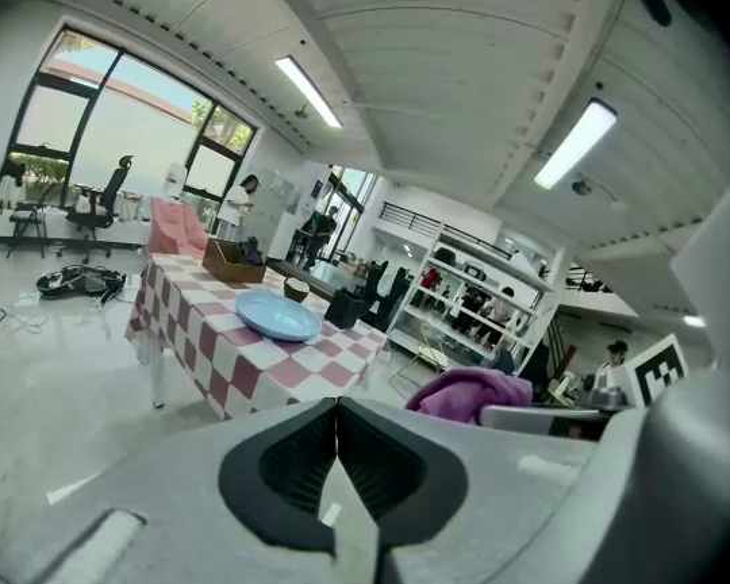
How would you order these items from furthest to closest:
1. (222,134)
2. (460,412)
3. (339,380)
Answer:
1. (222,134)
2. (339,380)
3. (460,412)

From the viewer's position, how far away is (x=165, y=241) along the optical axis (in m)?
1.375

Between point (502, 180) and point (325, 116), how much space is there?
7.974ft

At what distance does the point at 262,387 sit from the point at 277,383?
0.039 meters

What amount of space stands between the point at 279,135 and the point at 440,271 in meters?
3.751

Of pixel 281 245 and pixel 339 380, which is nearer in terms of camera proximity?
pixel 339 380

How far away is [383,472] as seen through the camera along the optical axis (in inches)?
2.65

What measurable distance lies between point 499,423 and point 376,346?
0.569 meters

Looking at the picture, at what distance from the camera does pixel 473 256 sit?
9.366ft

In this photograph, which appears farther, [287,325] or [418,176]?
[418,176]

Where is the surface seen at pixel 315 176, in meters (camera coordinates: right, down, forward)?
(-1.114, -2.773, 4.424)

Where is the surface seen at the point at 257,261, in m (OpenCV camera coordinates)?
(-0.407, -0.120, 0.711)

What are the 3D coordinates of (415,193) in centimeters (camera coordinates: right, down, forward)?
(135.9, -255.1, 508.2)

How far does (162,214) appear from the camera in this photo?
1.448 meters

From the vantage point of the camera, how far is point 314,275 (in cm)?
432.7

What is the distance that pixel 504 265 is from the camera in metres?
2.584

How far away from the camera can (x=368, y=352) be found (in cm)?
62.7

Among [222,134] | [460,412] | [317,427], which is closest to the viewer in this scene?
[317,427]

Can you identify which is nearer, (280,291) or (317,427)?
(317,427)

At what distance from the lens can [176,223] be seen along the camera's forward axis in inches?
63.69

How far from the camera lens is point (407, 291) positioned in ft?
8.937

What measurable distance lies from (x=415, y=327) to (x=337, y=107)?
141.63 inches

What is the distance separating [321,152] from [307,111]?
1.185 metres
